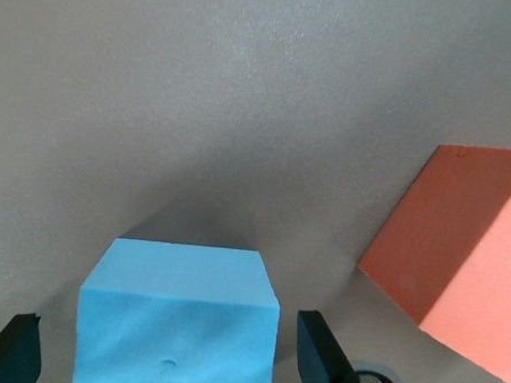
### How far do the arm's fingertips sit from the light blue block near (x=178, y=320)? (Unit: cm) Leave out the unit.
3.9

